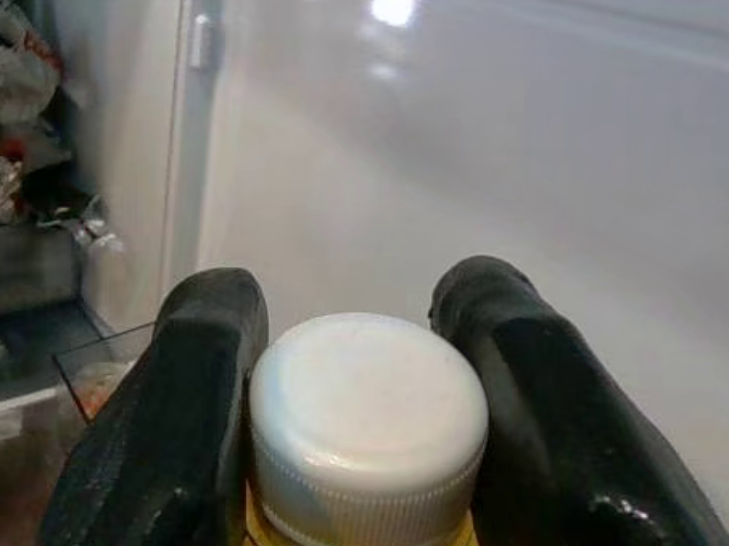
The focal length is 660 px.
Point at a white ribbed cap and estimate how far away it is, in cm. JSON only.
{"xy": [369, 411], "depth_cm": 6.9}
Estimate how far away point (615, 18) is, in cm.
22.4
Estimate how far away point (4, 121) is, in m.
0.622
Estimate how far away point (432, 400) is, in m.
0.070
